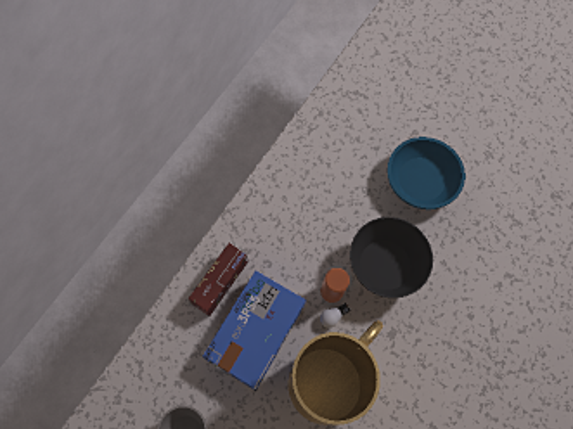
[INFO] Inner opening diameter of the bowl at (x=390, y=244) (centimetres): 8.7
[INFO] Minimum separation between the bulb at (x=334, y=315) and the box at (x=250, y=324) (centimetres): 2.0
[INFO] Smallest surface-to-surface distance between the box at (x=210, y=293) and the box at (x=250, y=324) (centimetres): 1.7
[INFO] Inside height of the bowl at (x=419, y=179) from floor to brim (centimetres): 2.2
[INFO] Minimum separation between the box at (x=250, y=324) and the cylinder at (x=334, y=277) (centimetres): 2.2
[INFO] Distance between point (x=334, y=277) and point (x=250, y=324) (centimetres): 10.1
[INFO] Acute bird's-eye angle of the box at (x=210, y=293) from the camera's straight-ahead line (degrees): 28
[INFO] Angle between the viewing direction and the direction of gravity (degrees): 19
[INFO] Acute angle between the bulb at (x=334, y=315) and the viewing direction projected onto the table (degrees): 54
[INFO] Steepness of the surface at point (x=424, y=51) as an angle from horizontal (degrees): 0
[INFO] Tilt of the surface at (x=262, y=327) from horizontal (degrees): 0
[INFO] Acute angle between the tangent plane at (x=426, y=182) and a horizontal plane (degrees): 0
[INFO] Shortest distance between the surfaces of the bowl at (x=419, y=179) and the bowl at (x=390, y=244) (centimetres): 3.0
